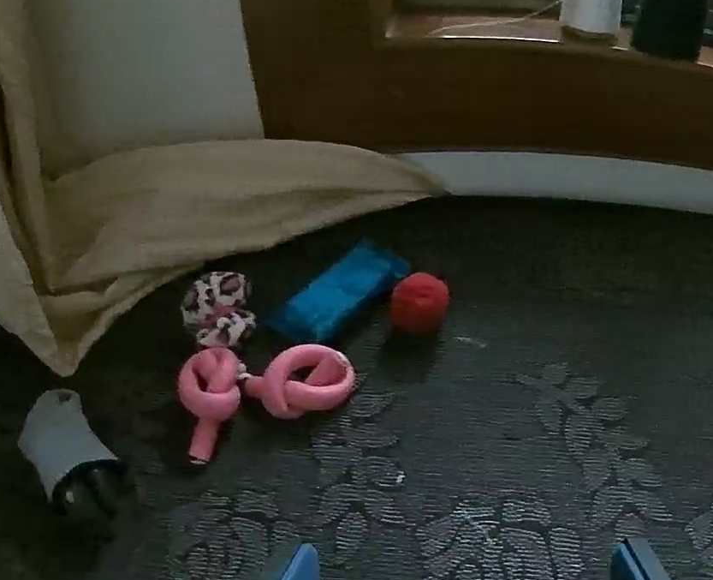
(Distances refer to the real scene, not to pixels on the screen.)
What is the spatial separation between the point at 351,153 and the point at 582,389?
282 mm

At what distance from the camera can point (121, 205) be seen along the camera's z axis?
43.8 cm

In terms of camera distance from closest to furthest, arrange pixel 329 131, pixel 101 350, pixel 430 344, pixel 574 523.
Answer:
pixel 574 523
pixel 430 344
pixel 101 350
pixel 329 131

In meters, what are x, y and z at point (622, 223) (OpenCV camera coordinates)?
(0.244, -0.072, 0.448)

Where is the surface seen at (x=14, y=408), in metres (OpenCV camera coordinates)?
(-0.316, 0.083, 0.396)

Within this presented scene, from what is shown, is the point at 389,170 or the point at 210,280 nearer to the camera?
the point at 210,280

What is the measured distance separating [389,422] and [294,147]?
25.9 cm

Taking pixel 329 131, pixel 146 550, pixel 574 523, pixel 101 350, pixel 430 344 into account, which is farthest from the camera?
pixel 329 131

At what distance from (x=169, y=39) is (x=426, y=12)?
227 millimetres

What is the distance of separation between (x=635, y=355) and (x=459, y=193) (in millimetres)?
233

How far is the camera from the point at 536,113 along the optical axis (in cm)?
42.8

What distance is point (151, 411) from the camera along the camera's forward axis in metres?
0.367

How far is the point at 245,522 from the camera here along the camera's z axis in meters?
0.296

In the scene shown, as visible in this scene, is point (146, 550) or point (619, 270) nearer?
point (146, 550)

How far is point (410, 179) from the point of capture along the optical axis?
48.7 cm

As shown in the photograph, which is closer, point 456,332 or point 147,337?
point 456,332

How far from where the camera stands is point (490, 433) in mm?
315

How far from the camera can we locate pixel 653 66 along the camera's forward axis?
37.1 cm

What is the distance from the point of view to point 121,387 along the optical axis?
39.0 cm

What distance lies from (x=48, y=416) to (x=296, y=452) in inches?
7.34

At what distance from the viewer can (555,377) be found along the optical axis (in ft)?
1.107

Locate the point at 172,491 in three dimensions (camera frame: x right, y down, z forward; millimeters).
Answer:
(-128, 125, 318)

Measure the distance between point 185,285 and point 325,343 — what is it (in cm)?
15.9
